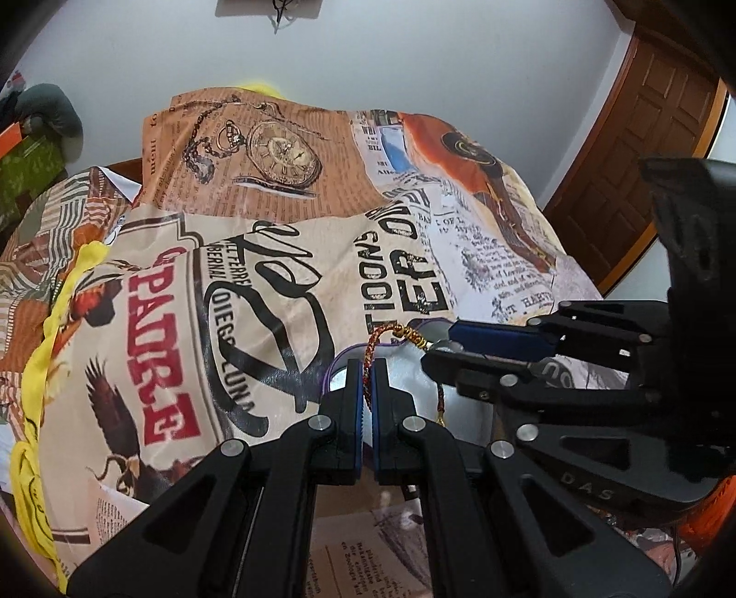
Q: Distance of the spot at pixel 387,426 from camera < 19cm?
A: Yes.
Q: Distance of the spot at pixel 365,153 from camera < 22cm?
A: No.
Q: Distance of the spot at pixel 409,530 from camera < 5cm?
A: No.
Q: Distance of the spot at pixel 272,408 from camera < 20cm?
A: Yes.
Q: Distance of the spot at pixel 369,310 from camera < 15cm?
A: No.
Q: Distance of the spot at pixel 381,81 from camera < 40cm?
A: No.
